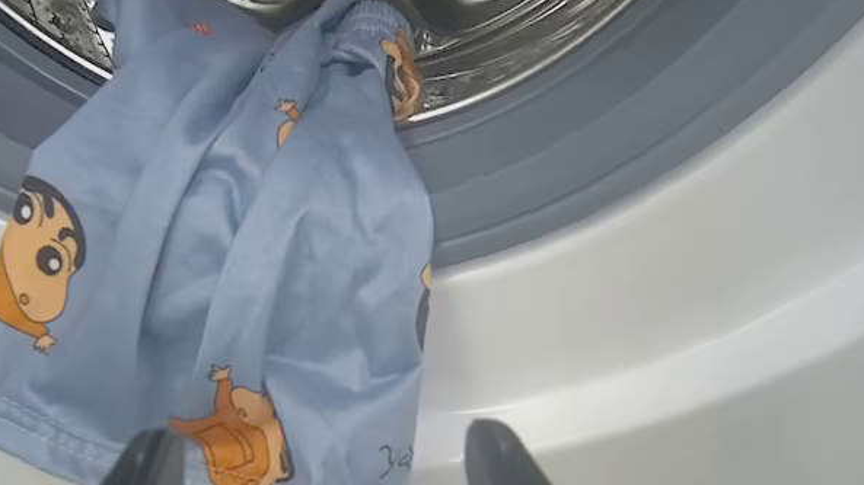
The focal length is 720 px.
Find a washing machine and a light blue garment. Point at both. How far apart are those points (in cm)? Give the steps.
Washing machine: at (839, 139), depth ≈ 18.5 cm
Light blue garment: at (217, 241), depth ≈ 19.7 cm
Gap in the image plane ≈ 16.7 cm
Depth gap = 19.7 − 18.5 = 1.2 cm
Distance = √(gap in the image plane² + depth gap²) = √(16.7² + 1.2²) = 16.7 cm
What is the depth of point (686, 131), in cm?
18.6
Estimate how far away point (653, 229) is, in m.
0.210
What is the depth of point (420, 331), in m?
0.208
